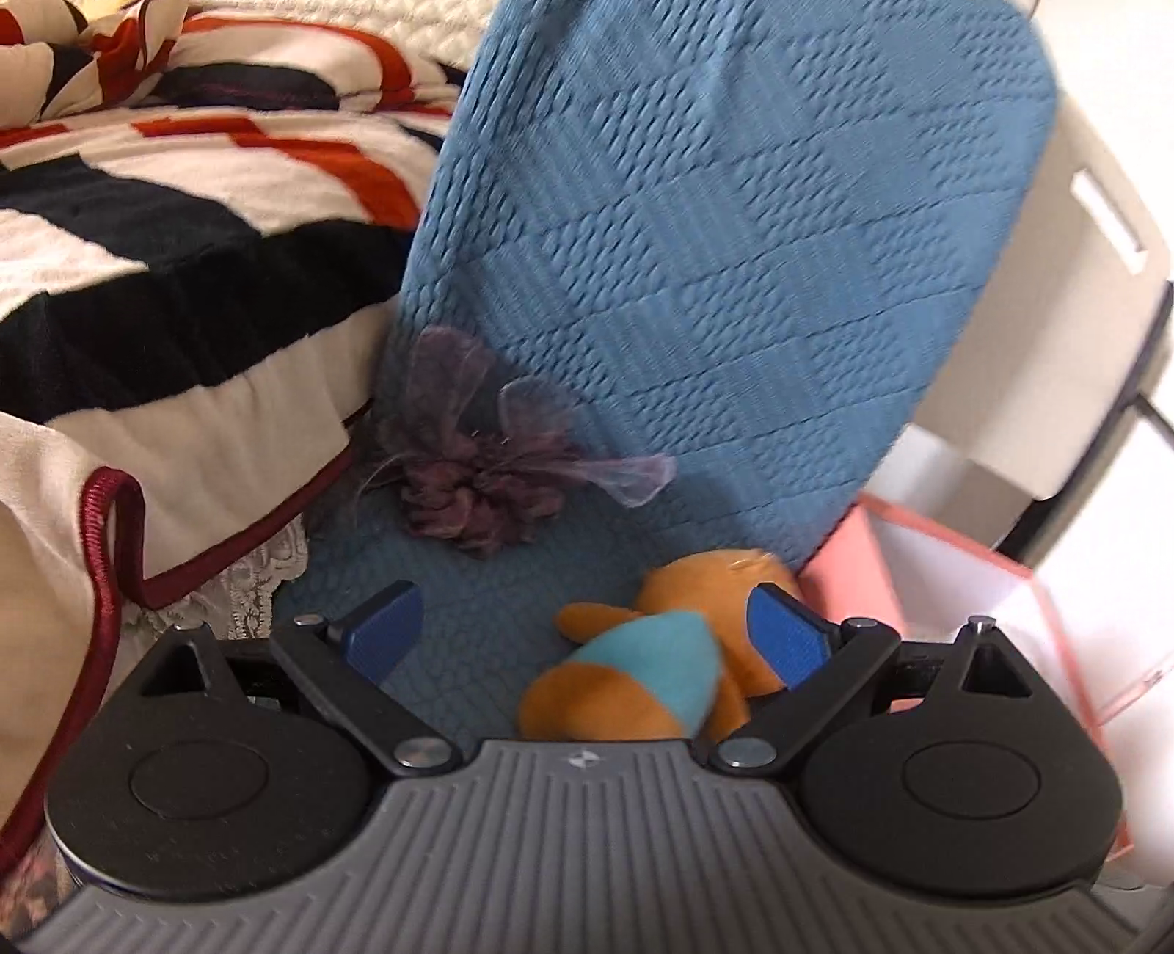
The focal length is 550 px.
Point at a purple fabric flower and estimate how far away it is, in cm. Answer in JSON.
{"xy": [483, 492], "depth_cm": 37.9}
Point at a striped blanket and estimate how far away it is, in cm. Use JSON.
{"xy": [161, 409], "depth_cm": 18.8}
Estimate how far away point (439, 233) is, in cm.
29.6
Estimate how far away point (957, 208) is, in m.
0.262
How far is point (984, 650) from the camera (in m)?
0.079
